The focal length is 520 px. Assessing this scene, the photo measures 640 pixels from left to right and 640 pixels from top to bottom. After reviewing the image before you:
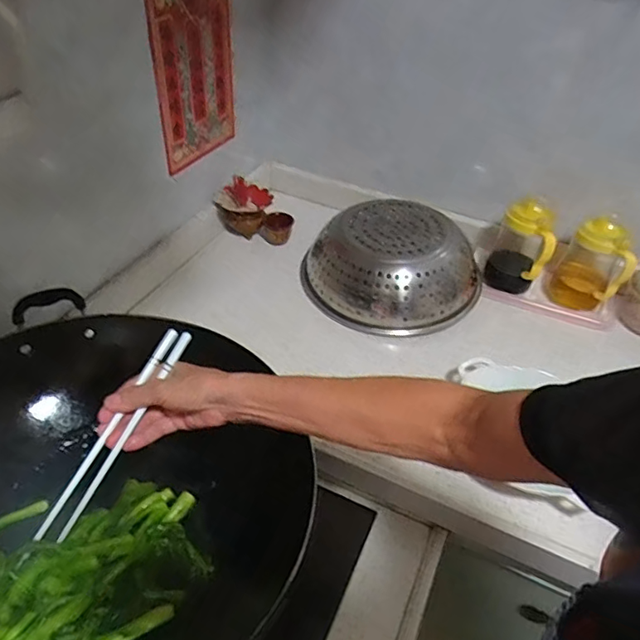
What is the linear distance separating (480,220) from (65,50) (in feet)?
2.384

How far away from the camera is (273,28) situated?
938 millimetres

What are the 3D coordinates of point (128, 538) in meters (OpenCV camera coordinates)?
(-0.181, 0.207, 0.496)

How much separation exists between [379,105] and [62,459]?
2.673 feet

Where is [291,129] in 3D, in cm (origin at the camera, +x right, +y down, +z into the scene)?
(-5.8, -38.5, 105.8)

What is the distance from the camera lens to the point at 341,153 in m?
1.082

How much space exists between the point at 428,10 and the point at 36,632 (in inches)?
37.43

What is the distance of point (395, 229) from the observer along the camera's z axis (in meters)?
0.866

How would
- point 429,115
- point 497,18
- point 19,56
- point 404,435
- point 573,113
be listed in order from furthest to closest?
1. point 429,115
2. point 573,113
3. point 497,18
4. point 19,56
5. point 404,435

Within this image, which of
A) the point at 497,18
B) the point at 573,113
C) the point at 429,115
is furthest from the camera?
the point at 429,115

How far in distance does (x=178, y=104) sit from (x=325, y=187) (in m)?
0.378

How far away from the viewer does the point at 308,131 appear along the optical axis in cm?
106.0

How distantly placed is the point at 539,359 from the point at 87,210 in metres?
0.713

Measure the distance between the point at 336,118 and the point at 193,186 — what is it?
324mm

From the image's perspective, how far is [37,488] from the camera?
0.569 meters

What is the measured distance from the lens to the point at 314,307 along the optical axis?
0.873m

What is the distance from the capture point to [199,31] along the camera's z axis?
790 millimetres

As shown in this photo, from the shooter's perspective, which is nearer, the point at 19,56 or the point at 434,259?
the point at 19,56

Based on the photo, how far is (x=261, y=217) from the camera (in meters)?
0.977

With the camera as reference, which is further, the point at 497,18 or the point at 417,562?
the point at 497,18

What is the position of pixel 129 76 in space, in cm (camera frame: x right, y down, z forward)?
(-25.1, -32.1, 69.0)

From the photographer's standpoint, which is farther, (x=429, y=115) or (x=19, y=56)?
(x=429, y=115)

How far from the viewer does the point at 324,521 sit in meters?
0.655
